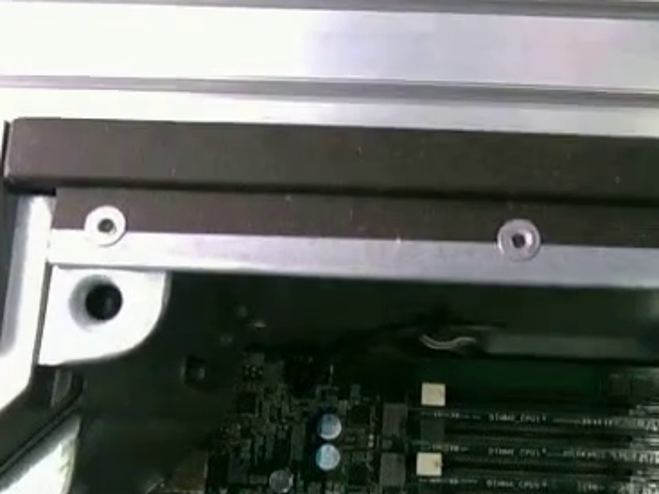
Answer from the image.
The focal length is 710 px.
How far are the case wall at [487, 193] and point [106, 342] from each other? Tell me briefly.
The distance is about 4.9 cm.

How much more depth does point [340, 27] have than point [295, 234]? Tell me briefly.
That's about 20.3 cm.

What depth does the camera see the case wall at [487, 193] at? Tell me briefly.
The depth is 8.4 cm.

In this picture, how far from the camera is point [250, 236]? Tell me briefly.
Depth: 8.6 cm.

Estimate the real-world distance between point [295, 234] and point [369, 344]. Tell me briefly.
That's roughly 13.8 cm.

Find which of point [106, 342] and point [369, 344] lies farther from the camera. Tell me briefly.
Point [369, 344] lies farther out.

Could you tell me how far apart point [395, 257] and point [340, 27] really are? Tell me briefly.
Close to 22.2 cm.

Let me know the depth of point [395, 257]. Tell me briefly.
About 8.4 cm from the camera.

